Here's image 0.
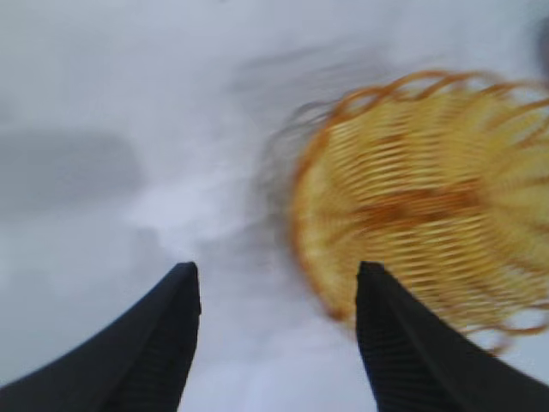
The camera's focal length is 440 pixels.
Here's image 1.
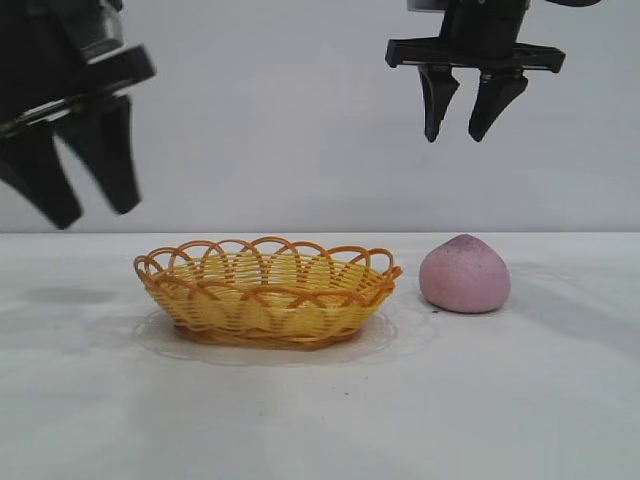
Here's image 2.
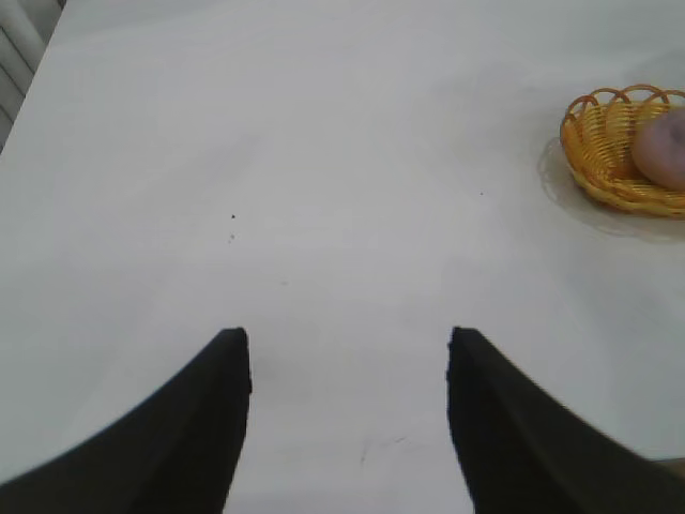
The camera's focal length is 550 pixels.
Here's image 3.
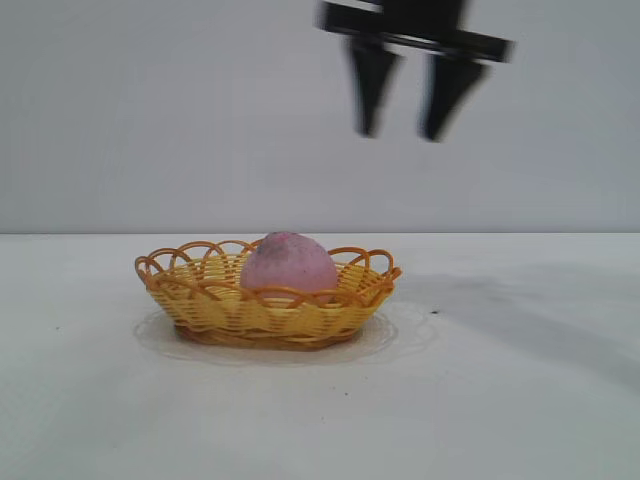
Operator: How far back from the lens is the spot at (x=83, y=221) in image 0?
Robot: approx. 18.8cm
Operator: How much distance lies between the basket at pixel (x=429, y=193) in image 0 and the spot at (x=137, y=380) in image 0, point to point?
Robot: approx. 16.1cm
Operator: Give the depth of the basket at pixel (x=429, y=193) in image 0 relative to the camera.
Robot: approx. 20.3cm
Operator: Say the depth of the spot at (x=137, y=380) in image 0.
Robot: approx. 7.3cm
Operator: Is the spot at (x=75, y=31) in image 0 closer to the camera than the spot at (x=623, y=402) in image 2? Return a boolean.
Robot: true
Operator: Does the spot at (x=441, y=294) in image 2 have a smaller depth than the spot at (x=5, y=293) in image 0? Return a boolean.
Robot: false
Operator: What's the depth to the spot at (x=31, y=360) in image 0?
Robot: approx. 18.2cm
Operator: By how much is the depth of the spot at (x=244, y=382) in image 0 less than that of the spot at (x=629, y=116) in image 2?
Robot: 24.0cm
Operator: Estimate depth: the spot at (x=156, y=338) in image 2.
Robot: approx. 36.4cm
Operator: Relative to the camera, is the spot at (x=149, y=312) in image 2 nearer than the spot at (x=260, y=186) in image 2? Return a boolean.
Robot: true
